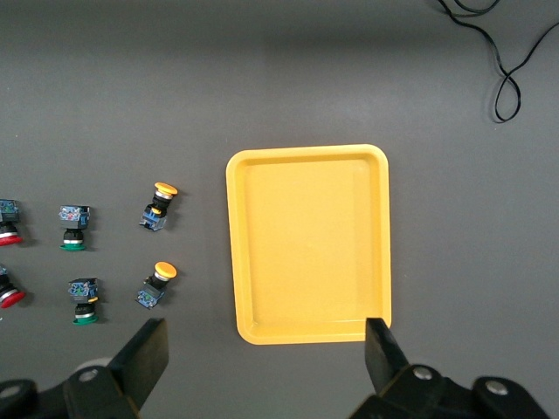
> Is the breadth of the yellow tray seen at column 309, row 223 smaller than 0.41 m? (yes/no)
yes
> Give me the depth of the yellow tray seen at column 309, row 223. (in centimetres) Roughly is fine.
Estimated at 59 cm.
